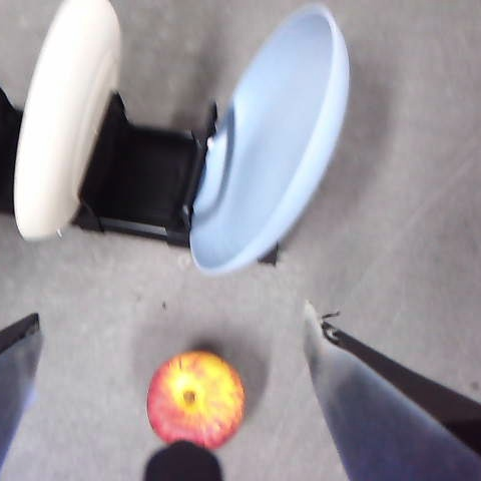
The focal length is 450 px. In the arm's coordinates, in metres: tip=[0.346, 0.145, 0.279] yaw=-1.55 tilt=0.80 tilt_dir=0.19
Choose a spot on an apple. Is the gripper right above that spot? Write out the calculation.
Apple: pixel (195, 398)
Spot straight below the gripper: (221, 389)
Error right in the image: about -0.018 m
Error up in the image: about -0.005 m
Image right, in the arm's axes = (cos(yaw), sin(yaw)) = (cos(-1.55), sin(-1.55)) = (0.021, -1.000)
Image up, in the arm's axes = (-sin(yaw), cos(yaw)) = (1.000, 0.021)
Move = error right * image right + error up * image up = -0.018 * (0.021, -1.000) + (-0.005) * (1.000, 0.021) = (-0.005, 0.018) m
Target = tip + move = (0.346, 0.145) + (-0.005, 0.018) = (0.341, 0.163) m
Length of the move = sqrt((-0.005)^2 + 0.018^2) = 0.019 m
Lined up (within 0.02 m)? 0.019 < 0.02, so yes
